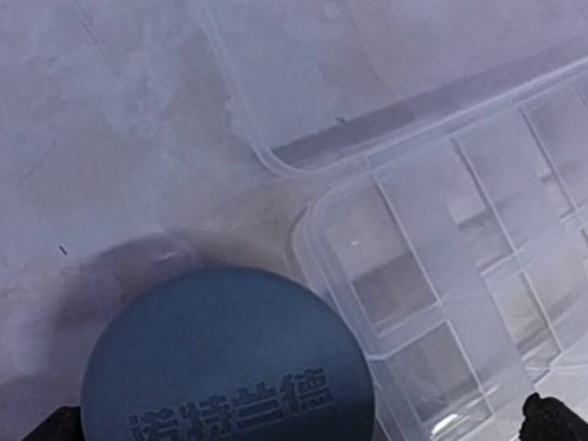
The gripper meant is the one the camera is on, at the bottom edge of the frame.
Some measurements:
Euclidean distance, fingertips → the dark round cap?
About 17mm.
